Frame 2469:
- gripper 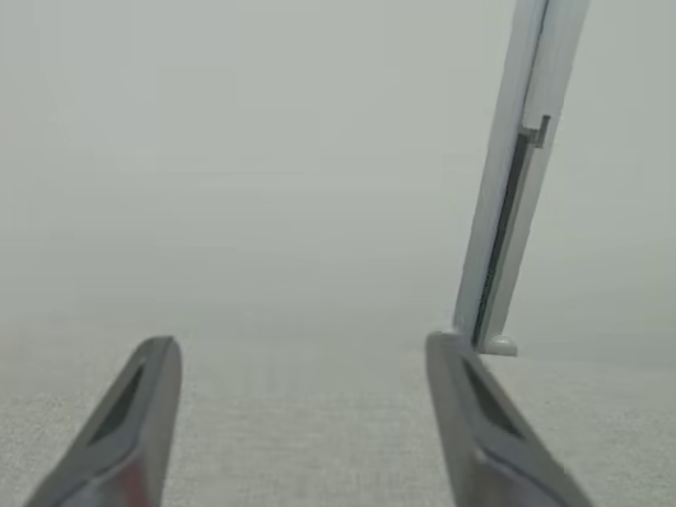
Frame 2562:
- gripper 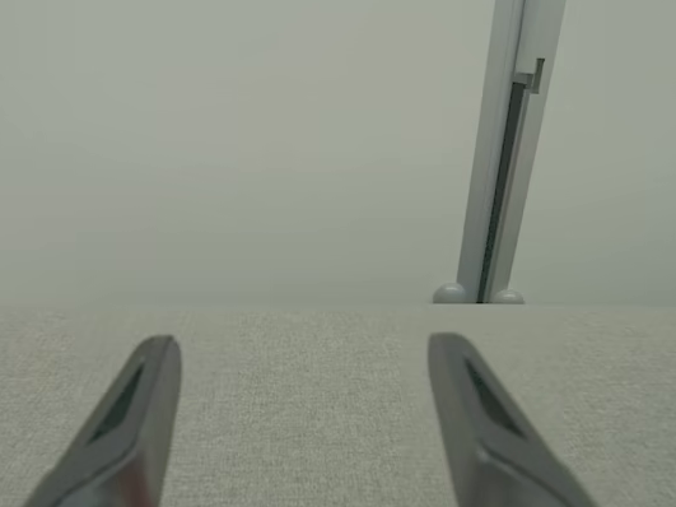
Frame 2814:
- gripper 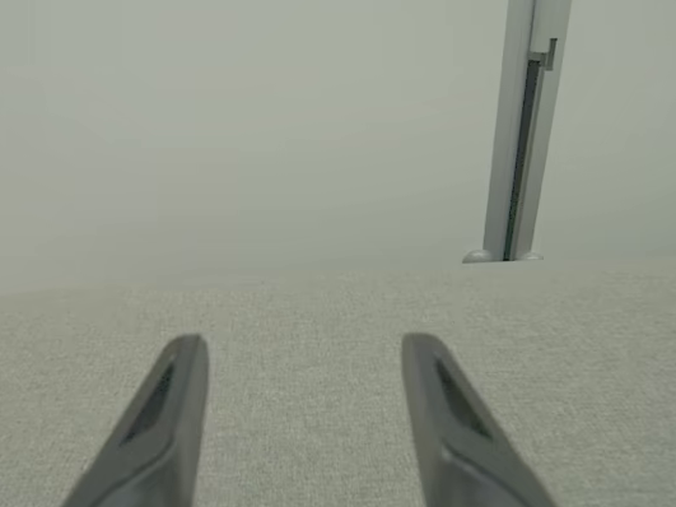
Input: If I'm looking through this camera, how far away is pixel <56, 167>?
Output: Approximately 77.9 cm.
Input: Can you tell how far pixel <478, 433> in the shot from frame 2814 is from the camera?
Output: It's roughly 8.6 cm from the lens.
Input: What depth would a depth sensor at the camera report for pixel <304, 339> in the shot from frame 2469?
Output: Approximately 77.9 cm.
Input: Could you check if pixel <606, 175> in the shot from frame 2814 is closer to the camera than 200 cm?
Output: Yes
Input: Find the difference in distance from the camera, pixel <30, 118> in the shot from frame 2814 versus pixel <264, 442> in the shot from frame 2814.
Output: It's 44.7 cm farther away.
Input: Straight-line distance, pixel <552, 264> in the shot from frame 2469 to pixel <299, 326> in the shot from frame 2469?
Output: Around 31.2 cm.
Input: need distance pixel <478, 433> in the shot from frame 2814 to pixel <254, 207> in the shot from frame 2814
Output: Somewhere around 74.2 cm.
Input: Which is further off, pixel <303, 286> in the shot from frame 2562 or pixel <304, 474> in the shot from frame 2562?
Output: It would be pixel <303, 286> in the shot from frame 2562.
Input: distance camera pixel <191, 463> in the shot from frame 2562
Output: Its depth is about 27.2 cm.
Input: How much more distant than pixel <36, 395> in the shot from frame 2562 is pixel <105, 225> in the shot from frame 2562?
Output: 40.6 cm, approximately.
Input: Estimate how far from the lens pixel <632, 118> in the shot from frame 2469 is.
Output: Maybe 68.9 cm.
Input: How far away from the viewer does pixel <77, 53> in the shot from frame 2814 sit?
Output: It's about 73.1 cm away.
